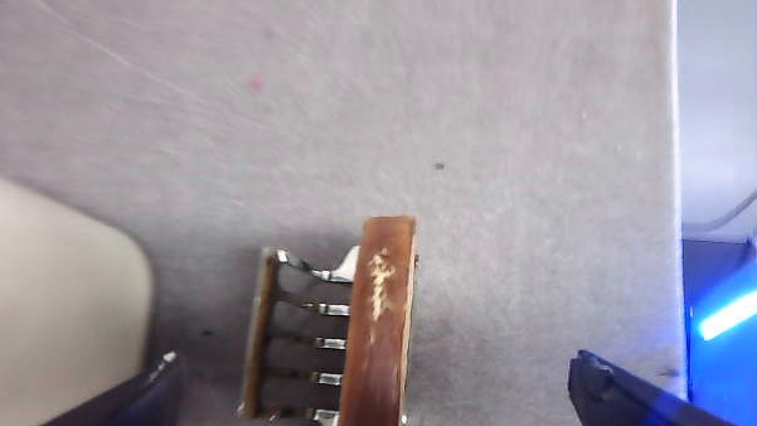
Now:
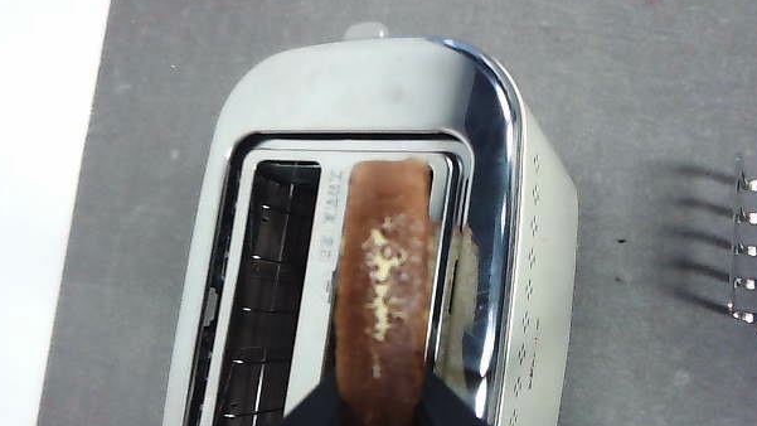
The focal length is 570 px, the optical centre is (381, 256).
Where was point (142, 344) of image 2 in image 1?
out of view
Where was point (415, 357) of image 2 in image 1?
moved
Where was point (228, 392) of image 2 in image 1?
out of view
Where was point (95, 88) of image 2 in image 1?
out of view
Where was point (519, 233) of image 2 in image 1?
out of view
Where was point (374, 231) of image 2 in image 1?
moved
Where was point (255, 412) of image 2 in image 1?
out of view
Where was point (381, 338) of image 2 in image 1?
moved
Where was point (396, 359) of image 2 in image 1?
moved
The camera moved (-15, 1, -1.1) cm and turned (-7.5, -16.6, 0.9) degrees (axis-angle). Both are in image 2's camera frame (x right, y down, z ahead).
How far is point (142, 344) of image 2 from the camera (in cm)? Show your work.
Match in image 1: out of view, so can't triangulate
Depth by eye ≈ 52.1 cm
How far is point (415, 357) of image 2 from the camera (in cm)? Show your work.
Match in image 1: it moved, so can't triangulate
Depth by eye ≈ 10.2 cm
